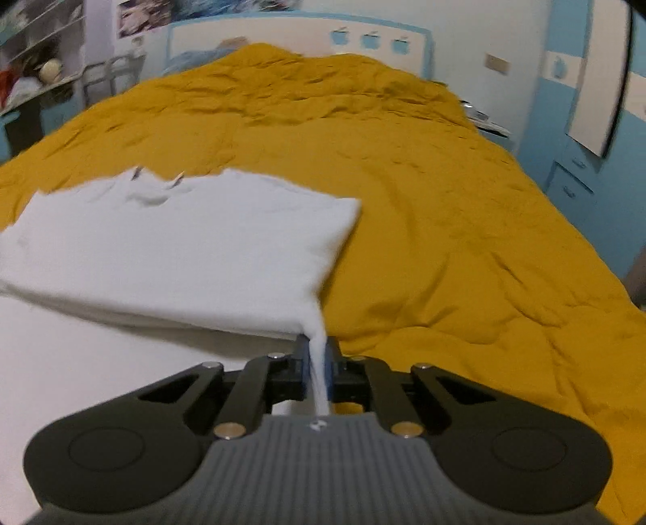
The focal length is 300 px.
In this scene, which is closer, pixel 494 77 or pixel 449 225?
pixel 449 225

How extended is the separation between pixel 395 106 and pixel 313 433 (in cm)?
110.6

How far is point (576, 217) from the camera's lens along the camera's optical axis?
108.1 centimetres

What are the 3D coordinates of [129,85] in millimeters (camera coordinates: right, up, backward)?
(-1210, 1193, -1345)

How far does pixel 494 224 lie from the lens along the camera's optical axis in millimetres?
341

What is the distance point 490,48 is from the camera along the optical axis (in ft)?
3.831

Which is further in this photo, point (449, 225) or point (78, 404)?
point (449, 225)

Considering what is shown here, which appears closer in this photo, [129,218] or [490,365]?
[490,365]

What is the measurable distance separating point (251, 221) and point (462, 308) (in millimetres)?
193

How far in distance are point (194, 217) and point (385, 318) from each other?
191 millimetres

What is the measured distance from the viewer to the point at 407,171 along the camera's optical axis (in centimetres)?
43.8

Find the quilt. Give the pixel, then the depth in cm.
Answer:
(444, 226), 31.0 cm

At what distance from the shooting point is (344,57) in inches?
42.99

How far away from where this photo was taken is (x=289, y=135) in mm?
535

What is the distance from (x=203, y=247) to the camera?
8.80 inches

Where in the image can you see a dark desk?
(26, 125)

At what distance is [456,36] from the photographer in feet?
3.864

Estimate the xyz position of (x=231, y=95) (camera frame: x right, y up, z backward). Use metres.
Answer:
(-0.327, 0.658, -0.942)

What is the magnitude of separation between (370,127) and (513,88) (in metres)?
1.471
